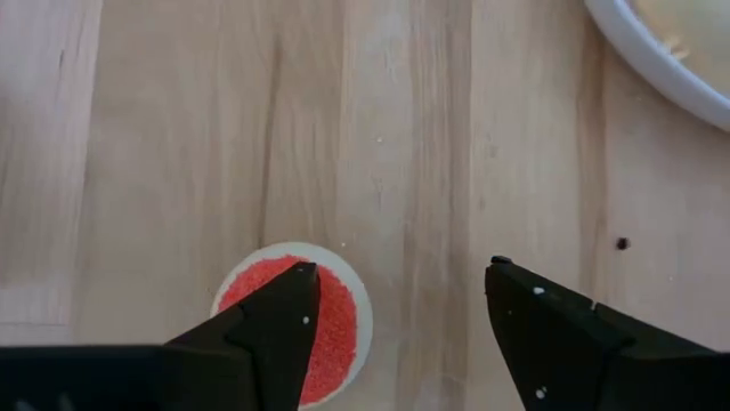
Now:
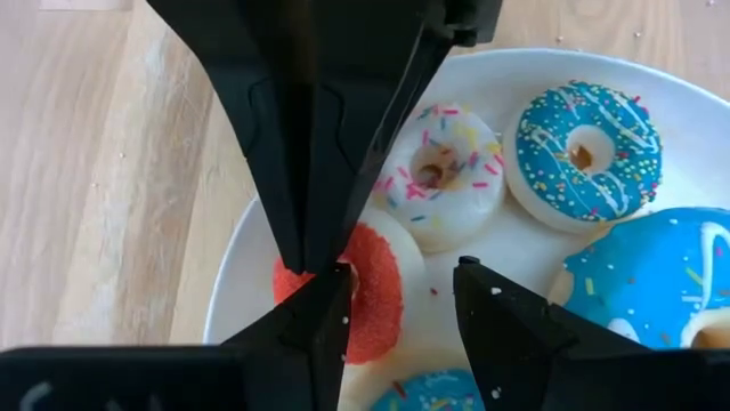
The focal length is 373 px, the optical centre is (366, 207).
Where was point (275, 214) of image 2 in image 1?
moved
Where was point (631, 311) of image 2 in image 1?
out of view
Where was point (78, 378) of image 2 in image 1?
on the gripper
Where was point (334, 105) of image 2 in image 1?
moved
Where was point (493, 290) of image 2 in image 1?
on the gripper
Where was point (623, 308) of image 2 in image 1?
out of view
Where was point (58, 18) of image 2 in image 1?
out of view
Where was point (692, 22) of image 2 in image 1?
out of view
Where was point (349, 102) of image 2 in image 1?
moved
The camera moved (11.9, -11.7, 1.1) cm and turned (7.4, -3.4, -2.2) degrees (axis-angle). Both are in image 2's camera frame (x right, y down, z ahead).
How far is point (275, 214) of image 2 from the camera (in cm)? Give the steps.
Match in image 1: it moved, so can't triangulate
Depth ≈ 8.3 cm
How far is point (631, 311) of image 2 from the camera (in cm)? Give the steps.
Match in image 1: out of view, so can't triangulate
Depth ≈ 8.7 cm
